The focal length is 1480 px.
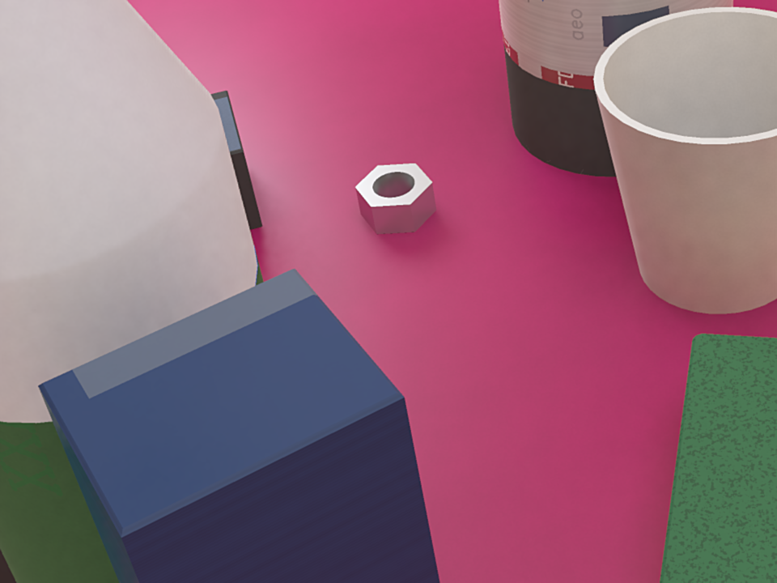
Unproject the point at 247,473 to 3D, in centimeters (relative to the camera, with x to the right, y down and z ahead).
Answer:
(-2.1, 2.7, 22.1)

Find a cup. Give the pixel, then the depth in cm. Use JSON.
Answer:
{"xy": [691, 182], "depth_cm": 45.9}

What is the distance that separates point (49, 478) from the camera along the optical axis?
0.300 m

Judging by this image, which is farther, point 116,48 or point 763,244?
point 763,244

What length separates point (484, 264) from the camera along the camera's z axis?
1.775 feet

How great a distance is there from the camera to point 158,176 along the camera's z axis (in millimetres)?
273

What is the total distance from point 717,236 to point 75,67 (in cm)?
26.7

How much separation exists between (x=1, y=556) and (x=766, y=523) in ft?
0.699

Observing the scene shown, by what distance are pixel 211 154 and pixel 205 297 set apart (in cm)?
2.8

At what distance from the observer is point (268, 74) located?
0.662m

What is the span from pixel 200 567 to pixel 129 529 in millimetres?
16

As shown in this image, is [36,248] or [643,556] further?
[643,556]

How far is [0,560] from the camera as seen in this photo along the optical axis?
423 mm

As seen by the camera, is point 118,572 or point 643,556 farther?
point 643,556

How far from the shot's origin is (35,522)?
31.2 cm

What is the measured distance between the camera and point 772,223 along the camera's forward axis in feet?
1.551

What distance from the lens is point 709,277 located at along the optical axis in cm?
49.0

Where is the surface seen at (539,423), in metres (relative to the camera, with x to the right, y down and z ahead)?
(0.049, 0.042, 0.477)
